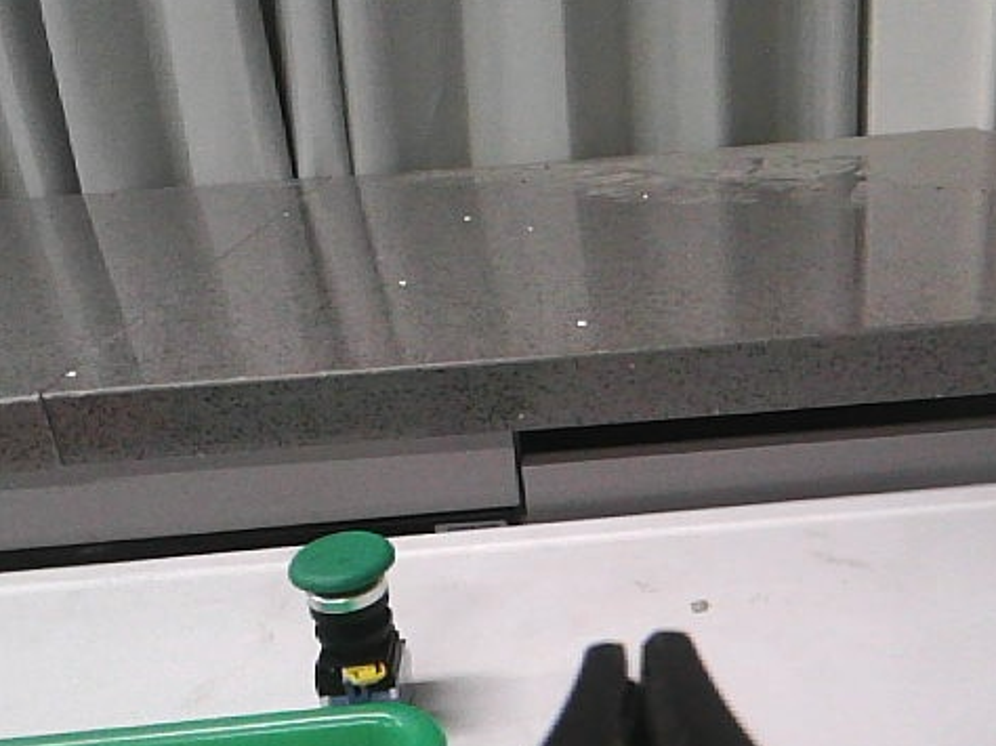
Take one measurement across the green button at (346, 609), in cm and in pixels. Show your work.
True size ≈ 6.3 cm
Endpoints: (339, 535), (355, 700)
Size in the image = √((355 - 339)² + (700 - 535)²) = 166 px
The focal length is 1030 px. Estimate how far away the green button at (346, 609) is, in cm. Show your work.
Distance from the camera = focal length · true size / size in the image = 1030 · 6.3 / 166 = 39.1 cm
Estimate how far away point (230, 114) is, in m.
1.078
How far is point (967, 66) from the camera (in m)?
1.115
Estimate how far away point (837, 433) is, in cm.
56.0
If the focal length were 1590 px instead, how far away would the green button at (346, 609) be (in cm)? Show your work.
Distance from the camera = focal length · true size / size in the image = 1590 · 6.3 / 166 = 60.3 cm
